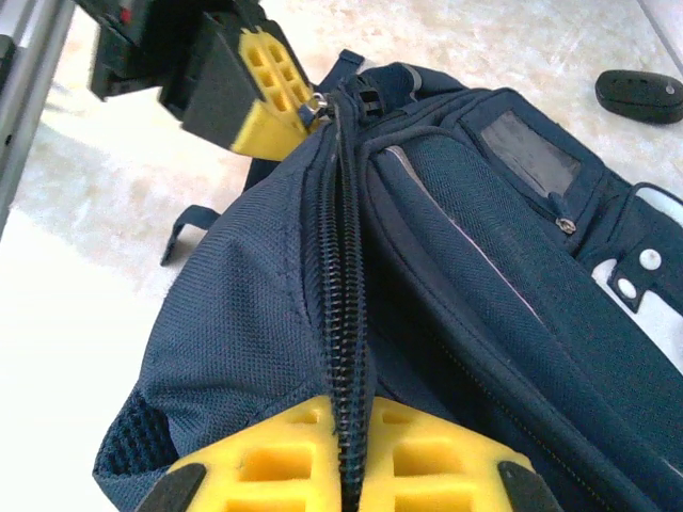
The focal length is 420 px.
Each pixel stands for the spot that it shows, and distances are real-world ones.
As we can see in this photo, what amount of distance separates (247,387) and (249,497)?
0.035m

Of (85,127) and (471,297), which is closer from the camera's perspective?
(471,297)

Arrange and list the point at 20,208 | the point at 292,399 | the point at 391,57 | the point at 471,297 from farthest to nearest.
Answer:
the point at 391,57, the point at 20,208, the point at 471,297, the point at 292,399

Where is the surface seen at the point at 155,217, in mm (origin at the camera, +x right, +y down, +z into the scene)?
(-156, -36, 350)

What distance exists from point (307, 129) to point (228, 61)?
0.051 metres

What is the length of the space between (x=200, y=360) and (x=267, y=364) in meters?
0.015

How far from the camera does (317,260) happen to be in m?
0.088

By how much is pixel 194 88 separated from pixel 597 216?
0.284 m

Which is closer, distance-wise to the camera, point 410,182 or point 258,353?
point 258,353

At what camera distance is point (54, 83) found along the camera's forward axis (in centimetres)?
40.3

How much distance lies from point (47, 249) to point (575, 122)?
519 mm

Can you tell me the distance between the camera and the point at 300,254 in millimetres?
89

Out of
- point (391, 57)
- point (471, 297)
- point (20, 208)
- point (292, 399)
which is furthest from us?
point (391, 57)

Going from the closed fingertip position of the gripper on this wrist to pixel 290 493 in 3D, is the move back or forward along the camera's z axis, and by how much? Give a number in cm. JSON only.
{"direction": "back", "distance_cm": 3.6}

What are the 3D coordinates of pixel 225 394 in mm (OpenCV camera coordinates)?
(-26, 30, 93)

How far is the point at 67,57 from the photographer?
1.380 ft

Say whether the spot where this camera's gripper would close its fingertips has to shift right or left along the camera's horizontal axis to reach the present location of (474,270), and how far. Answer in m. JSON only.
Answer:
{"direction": "right", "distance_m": 0.064}

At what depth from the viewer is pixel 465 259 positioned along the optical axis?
20.6cm

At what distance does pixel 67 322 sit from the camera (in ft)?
0.998

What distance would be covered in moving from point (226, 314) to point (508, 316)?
0.486ft

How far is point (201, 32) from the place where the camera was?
20.3 cm

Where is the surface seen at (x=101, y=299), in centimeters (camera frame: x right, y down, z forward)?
(-18.1, 2.9, 31.4)

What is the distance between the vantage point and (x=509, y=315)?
19.8 cm

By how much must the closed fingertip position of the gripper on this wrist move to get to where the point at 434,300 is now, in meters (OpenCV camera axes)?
(0.041, -0.018, 0.095)

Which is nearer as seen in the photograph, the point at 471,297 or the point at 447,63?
the point at 471,297

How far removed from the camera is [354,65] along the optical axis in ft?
1.463

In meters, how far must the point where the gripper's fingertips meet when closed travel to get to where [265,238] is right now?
0.044
